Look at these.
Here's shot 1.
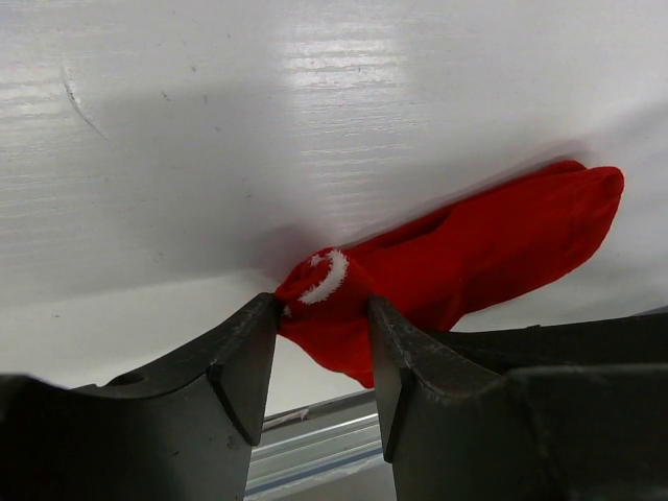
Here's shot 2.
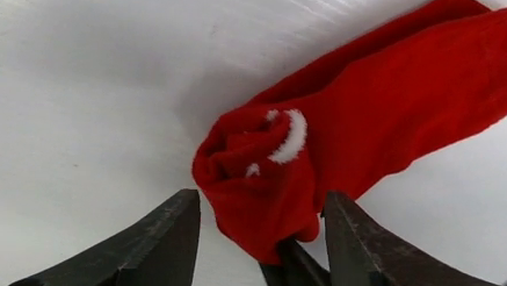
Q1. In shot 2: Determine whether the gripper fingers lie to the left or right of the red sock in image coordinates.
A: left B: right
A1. A

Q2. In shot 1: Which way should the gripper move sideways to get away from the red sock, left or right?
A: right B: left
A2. B

